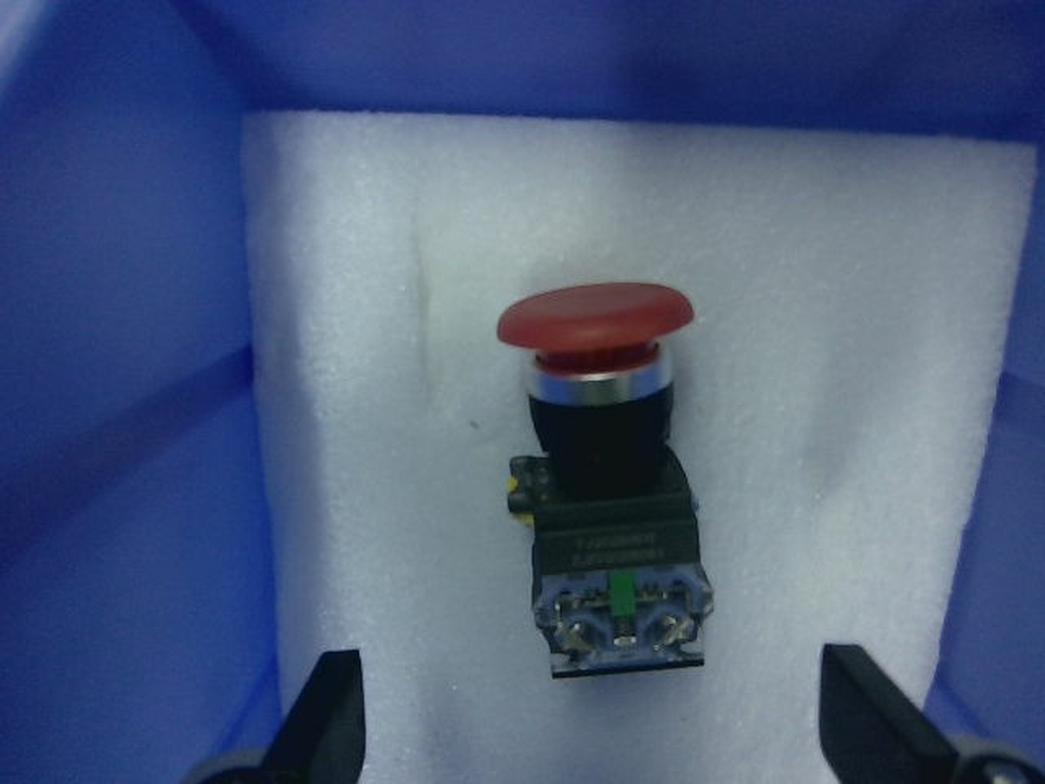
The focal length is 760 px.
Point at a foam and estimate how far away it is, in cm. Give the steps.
Pixel: (843, 262)
Edges: (263, 445), (978, 465)
Apparent size = √((978 - 263)² + (465 - 445)²) = 715 px
Real size ≈ 16.8 cm
Distance from the camera = focal length · real size / apparent size = 760 · 16.8 / 715 = 17.9 cm
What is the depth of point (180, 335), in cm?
14.3
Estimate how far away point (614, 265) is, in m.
0.166
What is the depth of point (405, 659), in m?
0.189
